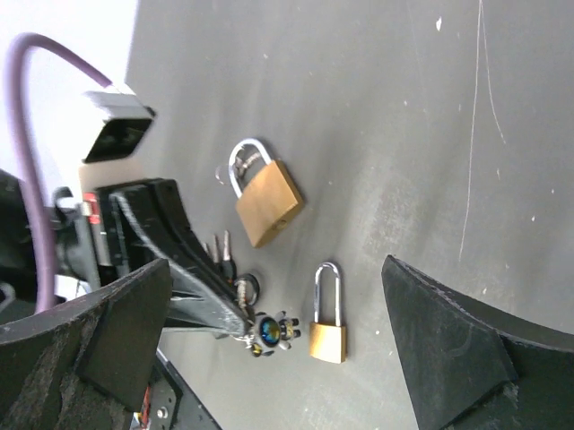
Input: Would you say the small brass padlock @ [327, 326] sits under 62 centimetres away from the camera?
Output: yes
Input: i need the depth for the spot at pixel [406, 18]
Output: 24.1 centimetres
Input: How far is the small figure charm @ [270, 331] from where the picture was taken?
Output: 24.7 centimetres
Input: Who is nearer to the camera, the larger brass padlock @ [266, 199] or the spot at pixel [95, 62]?
Output: the larger brass padlock @ [266, 199]
